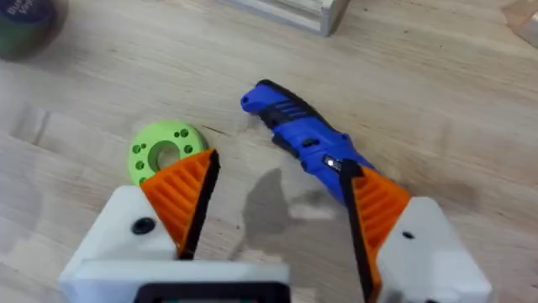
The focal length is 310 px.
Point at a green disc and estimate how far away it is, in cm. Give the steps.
Location: (169, 135)
Edges: (128, 162), (194, 128)
Size in the image = √((194 − 128)² + (162 − 128)²) = 74 px
True size ≈ 8.4 cm
Distance from the camera = focal length × true size ÷ size in the image = 310 × 8.4 ÷ 74 = 35.2 cm
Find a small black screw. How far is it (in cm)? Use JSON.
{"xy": [143, 226], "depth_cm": 14.4}
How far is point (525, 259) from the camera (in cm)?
29.5
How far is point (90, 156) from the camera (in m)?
0.370
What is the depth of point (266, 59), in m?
0.367
